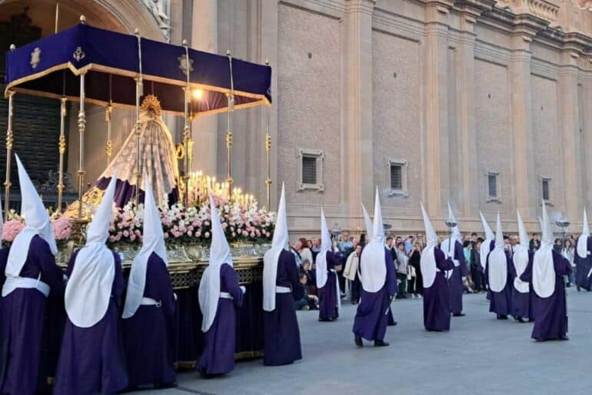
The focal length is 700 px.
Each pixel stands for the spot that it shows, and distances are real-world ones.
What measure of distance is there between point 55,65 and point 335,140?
13252mm

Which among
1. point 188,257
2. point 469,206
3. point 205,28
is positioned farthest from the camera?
point 469,206

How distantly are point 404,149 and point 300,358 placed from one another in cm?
1533

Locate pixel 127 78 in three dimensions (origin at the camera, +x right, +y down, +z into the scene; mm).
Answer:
(-2923, -2051, 12148)

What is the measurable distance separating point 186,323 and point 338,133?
13557 mm

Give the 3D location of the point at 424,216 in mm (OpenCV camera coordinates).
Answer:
(2427, 362, 13219)

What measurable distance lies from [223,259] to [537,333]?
19.1ft

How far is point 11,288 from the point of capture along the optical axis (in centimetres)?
755

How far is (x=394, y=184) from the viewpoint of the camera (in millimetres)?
23781

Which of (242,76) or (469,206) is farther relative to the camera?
(469,206)

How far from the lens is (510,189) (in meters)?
28.6

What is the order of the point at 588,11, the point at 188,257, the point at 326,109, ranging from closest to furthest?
the point at 188,257
the point at 326,109
the point at 588,11

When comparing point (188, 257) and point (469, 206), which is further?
point (469, 206)

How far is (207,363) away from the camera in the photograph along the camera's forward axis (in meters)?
8.66

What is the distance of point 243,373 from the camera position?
9.08 meters

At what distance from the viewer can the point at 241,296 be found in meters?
8.90

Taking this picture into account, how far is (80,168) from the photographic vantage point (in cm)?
909

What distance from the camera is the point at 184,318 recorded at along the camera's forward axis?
9289mm

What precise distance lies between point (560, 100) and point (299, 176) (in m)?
16.4

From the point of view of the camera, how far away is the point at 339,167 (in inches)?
865

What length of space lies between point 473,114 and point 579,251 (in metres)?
6.65

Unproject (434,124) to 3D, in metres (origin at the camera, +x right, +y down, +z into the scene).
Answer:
(4.88, -2.59, 24.83)

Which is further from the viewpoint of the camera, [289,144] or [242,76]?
[289,144]
